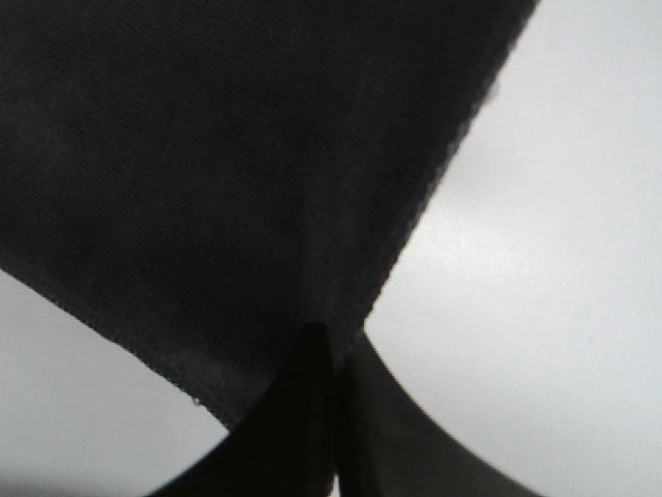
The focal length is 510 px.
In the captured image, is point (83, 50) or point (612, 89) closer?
point (83, 50)

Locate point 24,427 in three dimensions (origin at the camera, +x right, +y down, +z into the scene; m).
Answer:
(-0.108, 0.071, 0.182)

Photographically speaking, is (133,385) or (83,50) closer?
(83,50)

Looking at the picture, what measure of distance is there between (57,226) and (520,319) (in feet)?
0.536

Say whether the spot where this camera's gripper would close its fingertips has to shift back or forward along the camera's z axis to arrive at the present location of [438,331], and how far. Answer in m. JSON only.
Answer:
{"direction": "forward", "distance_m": 0.074}

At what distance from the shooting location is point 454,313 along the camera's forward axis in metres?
0.193

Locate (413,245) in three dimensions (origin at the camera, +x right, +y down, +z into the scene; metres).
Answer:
(0.030, 0.007, 0.182)

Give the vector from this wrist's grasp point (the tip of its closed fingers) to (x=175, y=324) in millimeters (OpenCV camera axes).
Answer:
(-41, -6, 15)

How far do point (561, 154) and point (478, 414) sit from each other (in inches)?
4.25

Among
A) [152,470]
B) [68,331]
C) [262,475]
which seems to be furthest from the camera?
[152,470]

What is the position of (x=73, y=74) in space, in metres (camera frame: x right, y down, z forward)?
(-0.070, -0.042, 0.141)

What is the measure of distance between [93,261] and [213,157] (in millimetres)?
44

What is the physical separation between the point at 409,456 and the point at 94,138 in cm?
11.9

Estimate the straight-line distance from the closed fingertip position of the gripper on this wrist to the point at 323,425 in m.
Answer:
0.039

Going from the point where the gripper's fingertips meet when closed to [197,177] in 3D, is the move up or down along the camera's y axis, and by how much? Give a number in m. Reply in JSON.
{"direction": "up", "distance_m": 0.045}

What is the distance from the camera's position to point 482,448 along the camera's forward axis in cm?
21.5

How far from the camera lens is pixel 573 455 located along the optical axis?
223 millimetres

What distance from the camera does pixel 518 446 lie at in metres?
0.218

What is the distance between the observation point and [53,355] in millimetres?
175

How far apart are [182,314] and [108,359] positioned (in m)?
0.061

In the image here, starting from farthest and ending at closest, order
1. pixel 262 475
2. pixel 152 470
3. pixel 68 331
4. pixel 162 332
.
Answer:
pixel 152 470, pixel 68 331, pixel 162 332, pixel 262 475

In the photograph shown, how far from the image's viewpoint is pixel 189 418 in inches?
7.50

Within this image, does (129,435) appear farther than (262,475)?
Yes

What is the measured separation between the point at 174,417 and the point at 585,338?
16.2 cm

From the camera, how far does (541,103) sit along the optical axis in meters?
0.172

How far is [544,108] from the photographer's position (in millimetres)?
173

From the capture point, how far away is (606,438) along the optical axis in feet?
0.733
